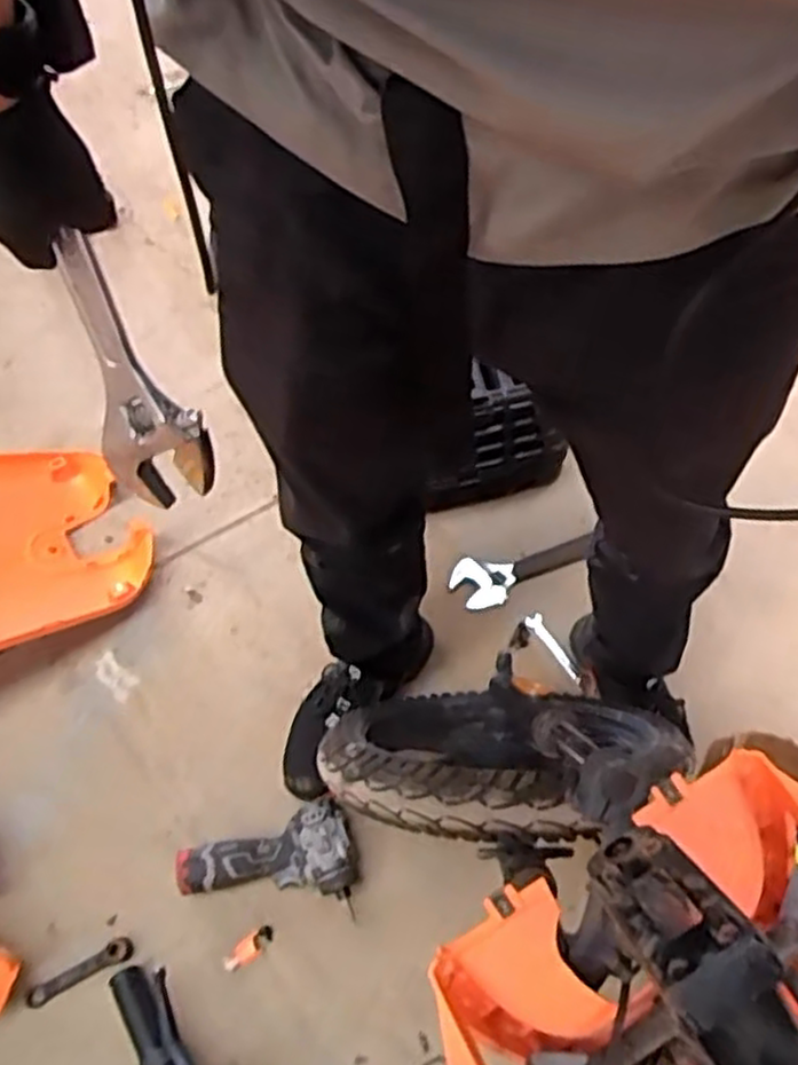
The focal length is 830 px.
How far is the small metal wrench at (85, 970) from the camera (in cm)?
96.5
